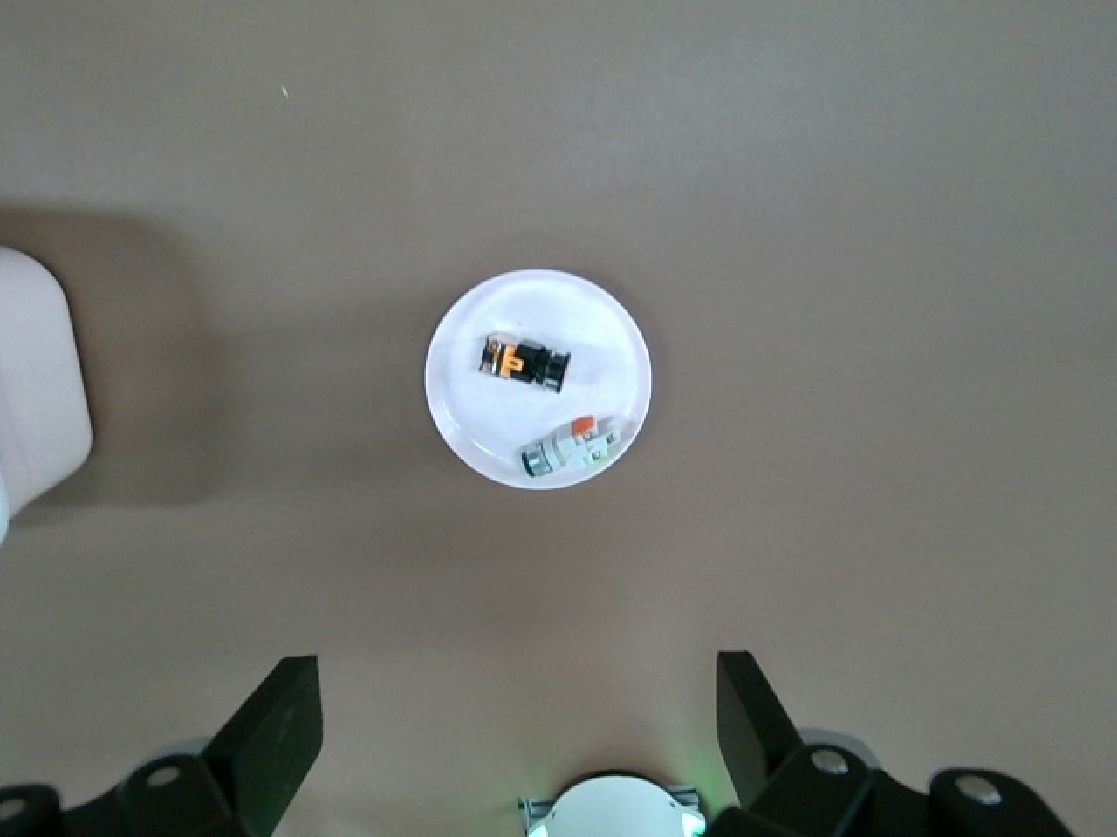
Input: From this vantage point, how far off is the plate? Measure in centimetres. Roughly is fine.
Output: 57cm or so.
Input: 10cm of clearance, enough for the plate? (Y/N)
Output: N.
